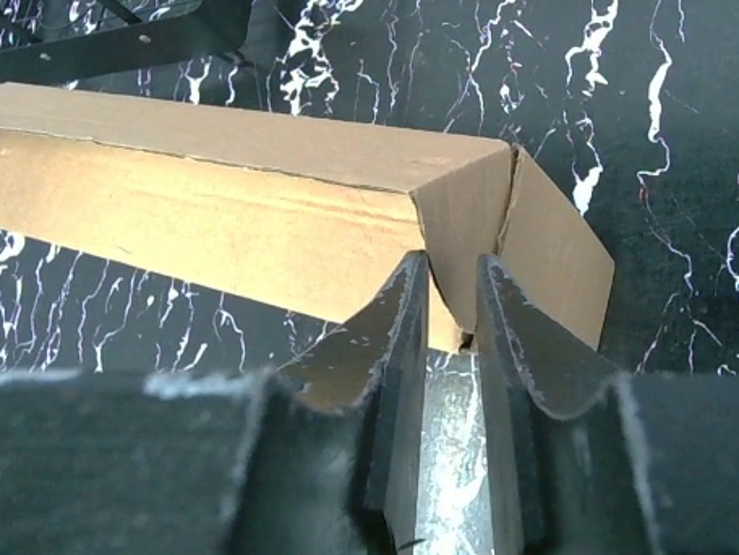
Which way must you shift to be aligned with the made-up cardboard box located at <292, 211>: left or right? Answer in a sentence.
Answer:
To grasp the made-up cardboard box located at <292, 211>, the jaws have to slide left.
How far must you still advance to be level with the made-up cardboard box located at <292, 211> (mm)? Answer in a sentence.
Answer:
To be level with the made-up cardboard box located at <292, 211>, the gripper must still advance 45 mm.
